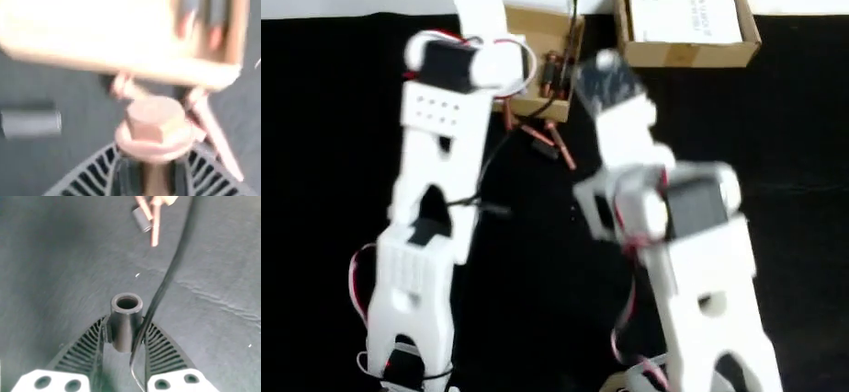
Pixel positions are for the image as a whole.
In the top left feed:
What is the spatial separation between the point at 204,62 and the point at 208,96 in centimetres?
2.7

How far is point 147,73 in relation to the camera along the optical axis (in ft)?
0.929

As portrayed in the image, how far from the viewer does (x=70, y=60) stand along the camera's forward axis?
0.923 ft

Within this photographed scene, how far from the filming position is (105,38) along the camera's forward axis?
0.966 feet

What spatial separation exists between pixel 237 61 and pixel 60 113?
130 millimetres

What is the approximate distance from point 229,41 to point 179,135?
19.0 centimetres

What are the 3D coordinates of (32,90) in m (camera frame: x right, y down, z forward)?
(-0.068, -0.005, 0.302)

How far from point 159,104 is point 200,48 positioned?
188 millimetres

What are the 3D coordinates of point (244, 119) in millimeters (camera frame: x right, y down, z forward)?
(86, 17, 303)

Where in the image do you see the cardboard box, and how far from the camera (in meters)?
(83, 55), 0.263 meters

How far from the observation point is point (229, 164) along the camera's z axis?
0.948 ft

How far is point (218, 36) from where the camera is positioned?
292mm

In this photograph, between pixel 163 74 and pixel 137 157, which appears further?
pixel 163 74

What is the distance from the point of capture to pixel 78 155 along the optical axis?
296 mm

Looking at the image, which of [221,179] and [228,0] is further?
[228,0]

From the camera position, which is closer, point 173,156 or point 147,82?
point 173,156

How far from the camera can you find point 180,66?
265mm

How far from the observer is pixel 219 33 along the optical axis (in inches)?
11.51
